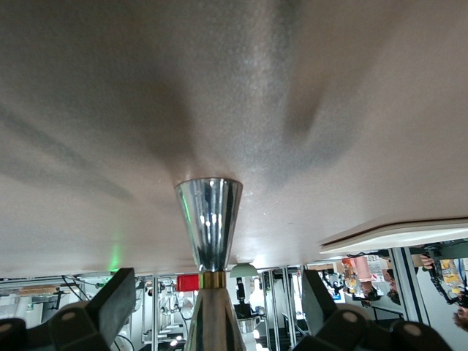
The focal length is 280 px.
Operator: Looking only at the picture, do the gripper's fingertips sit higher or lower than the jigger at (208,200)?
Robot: Lower.
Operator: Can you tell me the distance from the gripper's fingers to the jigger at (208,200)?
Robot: 2.0 inches.
